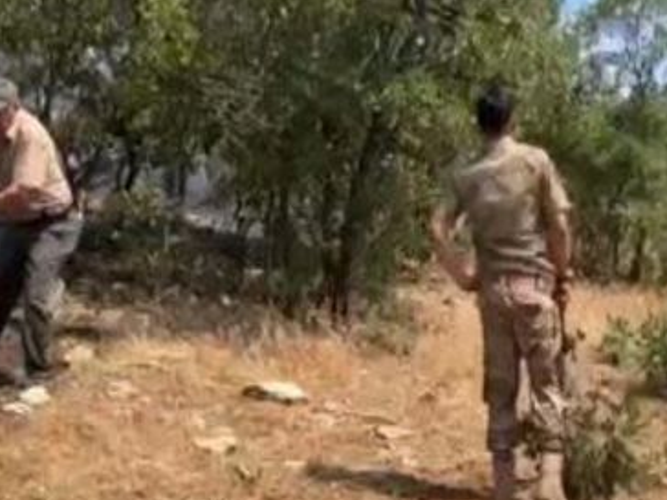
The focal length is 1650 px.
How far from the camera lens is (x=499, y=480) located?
6.30 meters

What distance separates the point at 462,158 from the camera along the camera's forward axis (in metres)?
11.6

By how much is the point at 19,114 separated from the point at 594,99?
36.5 feet

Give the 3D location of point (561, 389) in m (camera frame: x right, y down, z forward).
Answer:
(0.89, 0.55, 6.40)

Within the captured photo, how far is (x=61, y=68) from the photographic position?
11.8m

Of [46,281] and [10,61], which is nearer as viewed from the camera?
[46,281]

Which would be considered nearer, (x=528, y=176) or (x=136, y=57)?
(x=528, y=176)

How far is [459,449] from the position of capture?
753 cm

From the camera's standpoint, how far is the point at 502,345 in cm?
632

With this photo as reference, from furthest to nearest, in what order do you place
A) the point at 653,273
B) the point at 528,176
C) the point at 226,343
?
1. the point at 653,273
2. the point at 226,343
3. the point at 528,176

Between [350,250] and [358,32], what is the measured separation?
178 centimetres

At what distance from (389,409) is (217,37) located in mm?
3709

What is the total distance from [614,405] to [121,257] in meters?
6.87

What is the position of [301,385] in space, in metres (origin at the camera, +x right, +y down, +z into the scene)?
(-0.17, 0.72, 8.81)

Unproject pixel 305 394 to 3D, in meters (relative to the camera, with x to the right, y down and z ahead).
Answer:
(-0.15, 0.74, 8.46)

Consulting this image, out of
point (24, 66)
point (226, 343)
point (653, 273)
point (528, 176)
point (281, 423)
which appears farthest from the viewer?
point (653, 273)

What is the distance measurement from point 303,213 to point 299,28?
1.79m

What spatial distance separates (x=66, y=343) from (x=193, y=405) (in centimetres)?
145

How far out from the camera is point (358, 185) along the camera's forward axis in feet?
38.7

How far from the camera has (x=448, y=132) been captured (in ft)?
36.7

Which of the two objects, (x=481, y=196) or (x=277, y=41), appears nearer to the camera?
(x=481, y=196)

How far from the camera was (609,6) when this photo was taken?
1886 cm

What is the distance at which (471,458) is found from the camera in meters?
7.31
